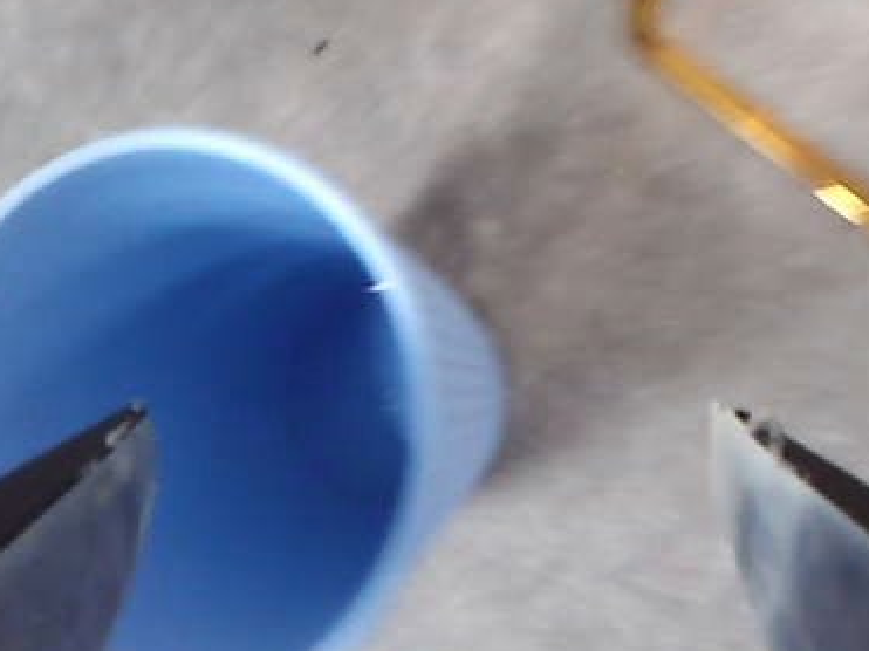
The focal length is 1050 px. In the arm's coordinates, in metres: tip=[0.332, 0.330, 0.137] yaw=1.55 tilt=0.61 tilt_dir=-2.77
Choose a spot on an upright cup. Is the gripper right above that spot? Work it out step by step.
Upright cup: pixel (190, 422)
Going straight down, the gripper lands at: (591, 460)
Offset right in the picture ≈ -0.075 m
Offset up in the picture ≈ 0.007 m
Picture right, in the arm's axes = (cos(yaw), sin(yaw)) = (cos(1.55), sin(1.55)) = (0.021, 1.000)
Picture up, in the arm's axes = (-sin(yaw), cos(yaw)) = (-1.000, 0.021)
Move = offset right * picture right + offset up * picture up = -0.075 * (0.021, 1.000) + 0.007 * (-1.000, 0.021) = (-0.009, -0.075) m
Target = tip + move = (0.332, 0.330) + (-0.009, -0.075) = (0.323, 0.255) m
Distance to move = sqrt((-0.009)^2 + (-0.075)^2) = 0.076 m
Lined up (within 0.02 m)? 0.076 >= 0.02, so no
